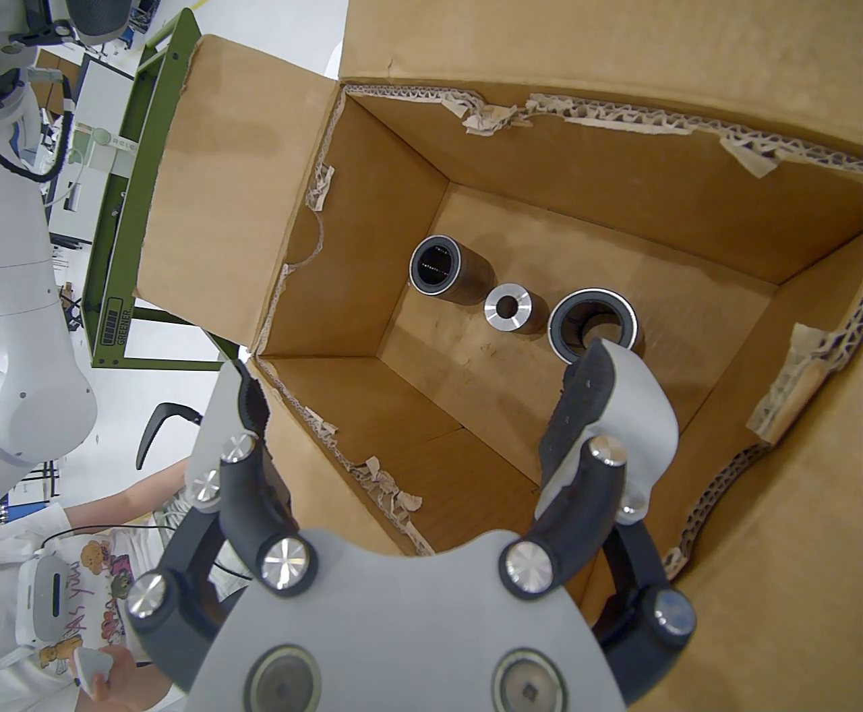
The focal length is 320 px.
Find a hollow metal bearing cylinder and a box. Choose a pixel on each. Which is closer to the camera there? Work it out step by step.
Hollow metal bearing cylinder: at (462, 268), depth ≈ 25.5 cm
Box: at (672, 156), depth ≈ 12.4 cm
Depths: 12.4 < 25.5
Closer to the camera: box
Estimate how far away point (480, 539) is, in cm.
6.2
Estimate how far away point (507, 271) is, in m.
0.30
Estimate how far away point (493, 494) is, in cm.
23.8
